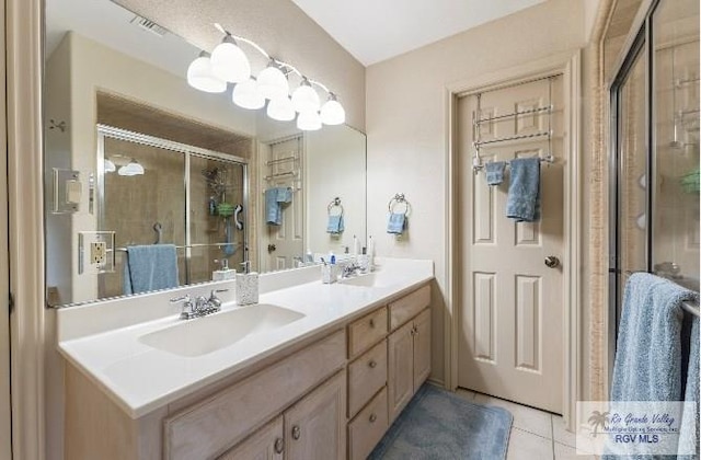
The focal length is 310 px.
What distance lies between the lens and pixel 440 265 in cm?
208

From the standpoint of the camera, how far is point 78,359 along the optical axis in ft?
2.62

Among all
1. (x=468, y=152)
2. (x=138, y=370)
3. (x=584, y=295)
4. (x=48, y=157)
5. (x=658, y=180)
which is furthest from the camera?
(x=468, y=152)

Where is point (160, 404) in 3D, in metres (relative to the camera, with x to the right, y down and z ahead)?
(-0.37, 0.34, 0.62)

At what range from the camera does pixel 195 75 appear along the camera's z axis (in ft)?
4.19

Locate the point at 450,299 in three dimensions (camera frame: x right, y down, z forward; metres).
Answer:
(0.65, 0.45, 2.05)

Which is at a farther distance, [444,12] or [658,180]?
[444,12]

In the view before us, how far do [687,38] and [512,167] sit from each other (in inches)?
34.9

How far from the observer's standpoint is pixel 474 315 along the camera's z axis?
205 centimetres

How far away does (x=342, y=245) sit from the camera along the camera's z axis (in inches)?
85.7

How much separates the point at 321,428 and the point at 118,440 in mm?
617

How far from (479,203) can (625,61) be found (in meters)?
0.94

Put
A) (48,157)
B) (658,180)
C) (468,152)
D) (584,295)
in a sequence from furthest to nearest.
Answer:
1. (468,152)
2. (584,295)
3. (658,180)
4. (48,157)

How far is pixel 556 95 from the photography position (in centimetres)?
179

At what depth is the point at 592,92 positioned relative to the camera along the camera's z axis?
1.60 meters

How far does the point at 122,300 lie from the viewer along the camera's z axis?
1.04 m

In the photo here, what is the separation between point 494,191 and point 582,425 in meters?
1.35

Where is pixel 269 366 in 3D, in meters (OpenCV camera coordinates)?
(-0.23, 0.39, 0.89)

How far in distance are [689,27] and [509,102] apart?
101 cm

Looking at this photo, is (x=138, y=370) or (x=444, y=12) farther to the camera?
(x=444, y=12)

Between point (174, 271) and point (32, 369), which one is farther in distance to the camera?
point (174, 271)

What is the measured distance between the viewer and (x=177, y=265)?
1.24m

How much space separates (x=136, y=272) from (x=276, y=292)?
0.63m
